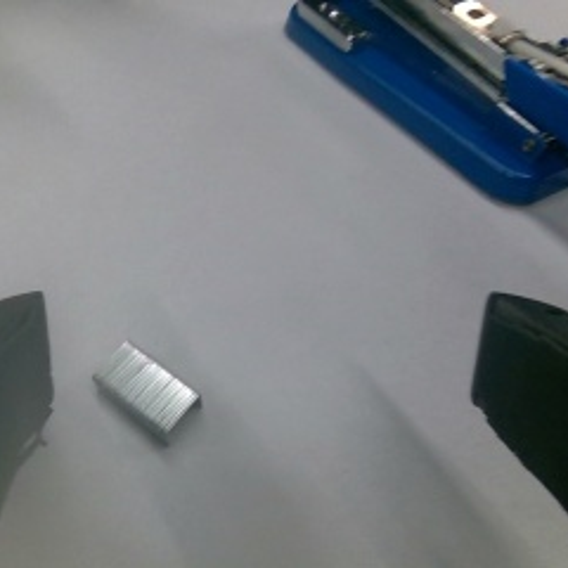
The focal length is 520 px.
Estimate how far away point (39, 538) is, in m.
0.110
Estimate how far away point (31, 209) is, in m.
0.168
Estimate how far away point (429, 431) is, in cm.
12.0
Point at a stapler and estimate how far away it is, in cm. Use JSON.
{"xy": [526, 110], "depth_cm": 15.3}
